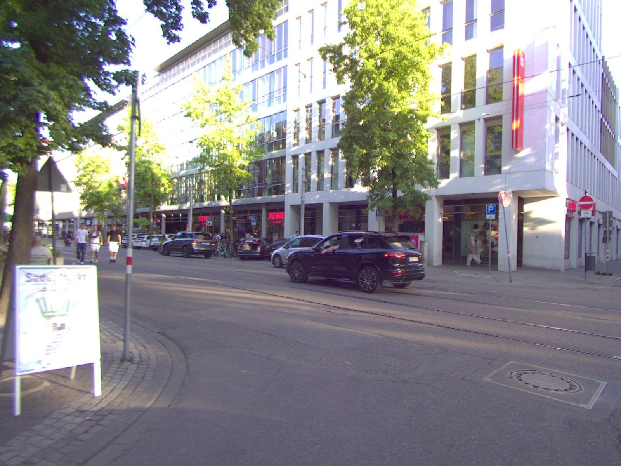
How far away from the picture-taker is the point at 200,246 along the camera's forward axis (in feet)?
86.3

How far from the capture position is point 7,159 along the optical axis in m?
6.98

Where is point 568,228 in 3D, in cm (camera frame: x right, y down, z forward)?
(1570, -26, 2269)

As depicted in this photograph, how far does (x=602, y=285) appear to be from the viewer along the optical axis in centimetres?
1313

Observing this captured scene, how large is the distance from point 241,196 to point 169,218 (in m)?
14.7

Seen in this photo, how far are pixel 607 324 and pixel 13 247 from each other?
11.0 metres

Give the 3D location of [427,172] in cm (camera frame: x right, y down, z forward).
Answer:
(589, -291, 1901)

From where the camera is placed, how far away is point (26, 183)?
741 centimetres

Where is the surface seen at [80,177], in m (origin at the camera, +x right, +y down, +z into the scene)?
(-29.23, -6.75, 49.84)

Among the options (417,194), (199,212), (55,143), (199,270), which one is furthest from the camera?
(199,212)

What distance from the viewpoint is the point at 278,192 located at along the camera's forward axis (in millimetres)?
30674

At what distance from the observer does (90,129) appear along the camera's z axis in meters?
7.53

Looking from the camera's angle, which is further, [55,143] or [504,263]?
[504,263]

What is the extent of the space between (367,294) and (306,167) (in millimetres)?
19993

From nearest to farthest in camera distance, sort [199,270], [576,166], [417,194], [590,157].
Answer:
[199,270] < [417,194] < [576,166] < [590,157]

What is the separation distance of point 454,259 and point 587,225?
1272cm

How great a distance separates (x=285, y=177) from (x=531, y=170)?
57.0ft

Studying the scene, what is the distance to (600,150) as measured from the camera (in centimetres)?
3081

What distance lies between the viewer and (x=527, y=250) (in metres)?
20.7

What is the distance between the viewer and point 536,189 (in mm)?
18612

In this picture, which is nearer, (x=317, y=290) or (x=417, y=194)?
(x=317, y=290)

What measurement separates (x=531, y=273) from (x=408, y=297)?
32.9 ft
